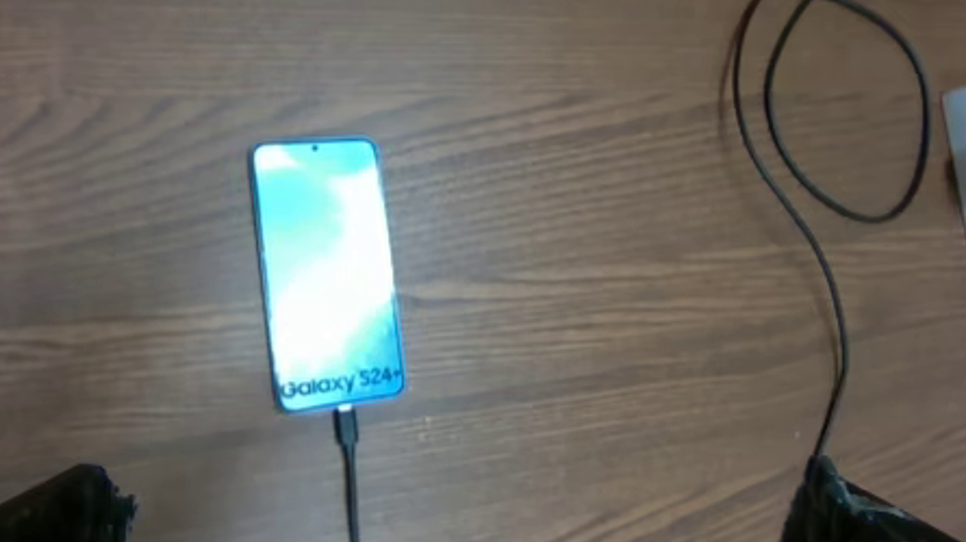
Estimate the distance between the camera and the phone near (315,176). -> 16.4 in
Does aligning the hand with the phone near (315,176) involve moving right? -> no
